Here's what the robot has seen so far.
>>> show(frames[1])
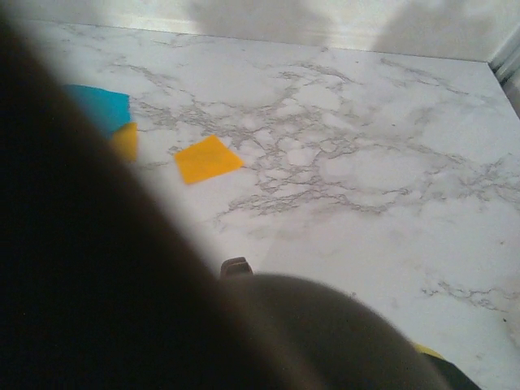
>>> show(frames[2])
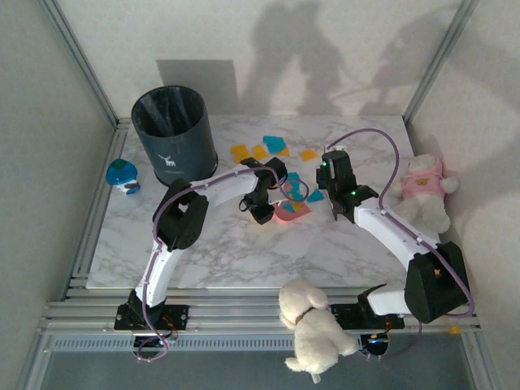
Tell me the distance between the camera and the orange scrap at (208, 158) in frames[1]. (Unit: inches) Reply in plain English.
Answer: The camera sees the orange scrap at (208, 158) in frames[1] at a depth of 13.0 inches.
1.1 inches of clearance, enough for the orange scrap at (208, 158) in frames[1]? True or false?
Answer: false
